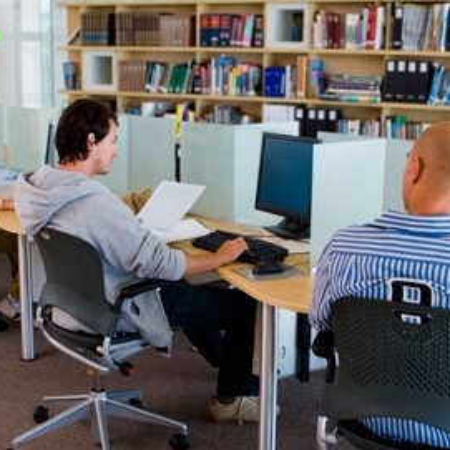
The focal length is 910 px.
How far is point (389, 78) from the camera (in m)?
6.324
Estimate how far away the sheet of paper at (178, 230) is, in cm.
381.1
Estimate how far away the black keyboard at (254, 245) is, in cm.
335.4
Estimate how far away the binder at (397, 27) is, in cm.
623.0
